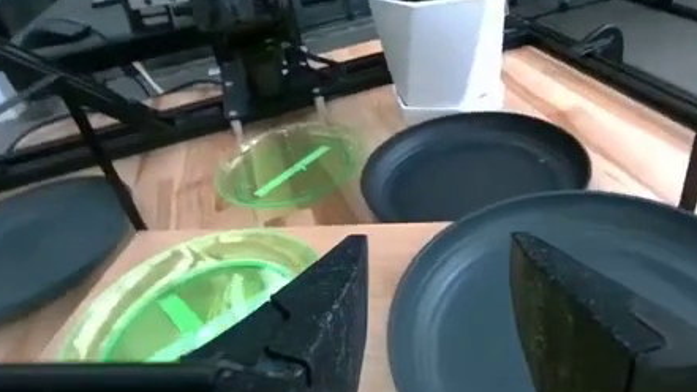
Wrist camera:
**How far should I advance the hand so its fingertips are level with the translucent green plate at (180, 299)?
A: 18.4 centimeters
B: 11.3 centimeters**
A

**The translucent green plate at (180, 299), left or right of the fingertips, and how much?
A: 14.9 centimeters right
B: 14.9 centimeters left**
B

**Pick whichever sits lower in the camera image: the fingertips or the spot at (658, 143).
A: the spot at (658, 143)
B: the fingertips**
B

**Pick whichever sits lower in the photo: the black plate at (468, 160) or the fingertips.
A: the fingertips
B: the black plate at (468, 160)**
A

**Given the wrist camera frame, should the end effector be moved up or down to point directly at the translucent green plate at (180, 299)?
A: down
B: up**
A

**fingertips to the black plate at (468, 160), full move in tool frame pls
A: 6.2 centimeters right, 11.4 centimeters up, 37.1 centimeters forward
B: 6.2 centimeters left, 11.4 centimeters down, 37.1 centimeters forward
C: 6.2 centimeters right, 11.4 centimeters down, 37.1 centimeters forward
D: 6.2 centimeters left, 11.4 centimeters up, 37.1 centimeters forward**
C

